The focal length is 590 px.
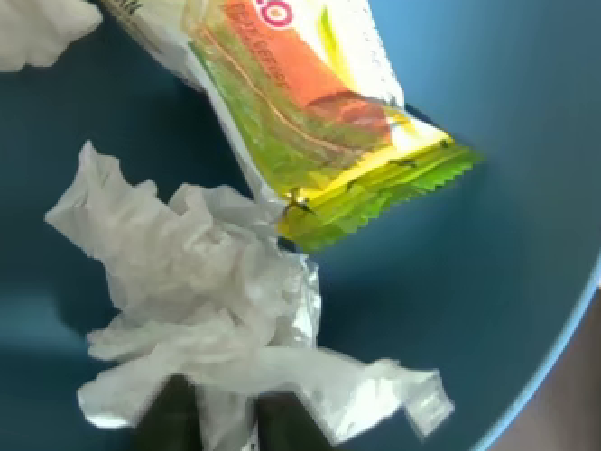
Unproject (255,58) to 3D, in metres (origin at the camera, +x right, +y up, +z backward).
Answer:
(-0.009, 0.033, -0.116)

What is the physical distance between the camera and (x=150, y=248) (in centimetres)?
11.1

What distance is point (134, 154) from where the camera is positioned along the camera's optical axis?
13.3 cm

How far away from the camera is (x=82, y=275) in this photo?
0.429 ft

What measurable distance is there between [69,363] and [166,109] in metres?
0.063

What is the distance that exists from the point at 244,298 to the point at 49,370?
0.052m

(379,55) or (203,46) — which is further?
(379,55)

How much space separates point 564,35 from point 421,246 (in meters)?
0.052

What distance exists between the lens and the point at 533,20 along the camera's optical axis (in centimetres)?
12.7

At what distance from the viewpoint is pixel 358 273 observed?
141 millimetres

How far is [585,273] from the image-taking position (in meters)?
0.114

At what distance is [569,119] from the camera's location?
0.123 m

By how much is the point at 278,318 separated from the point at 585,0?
86 millimetres

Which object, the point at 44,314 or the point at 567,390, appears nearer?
the point at 44,314

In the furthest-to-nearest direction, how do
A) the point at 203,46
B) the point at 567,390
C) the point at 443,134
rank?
the point at 567,390 > the point at 443,134 > the point at 203,46

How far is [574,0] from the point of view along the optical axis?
12.1cm

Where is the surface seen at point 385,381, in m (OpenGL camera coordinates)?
(0.014, -0.026, -0.103)

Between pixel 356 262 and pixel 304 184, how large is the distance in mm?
36

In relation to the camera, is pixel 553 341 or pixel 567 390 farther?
pixel 567 390

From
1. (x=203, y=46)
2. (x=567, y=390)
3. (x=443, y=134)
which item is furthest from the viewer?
(x=567, y=390)

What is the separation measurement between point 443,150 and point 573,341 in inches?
3.14

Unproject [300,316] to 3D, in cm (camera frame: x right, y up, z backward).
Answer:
(0.0, -1.7, -11.3)

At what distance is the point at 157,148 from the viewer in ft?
0.441
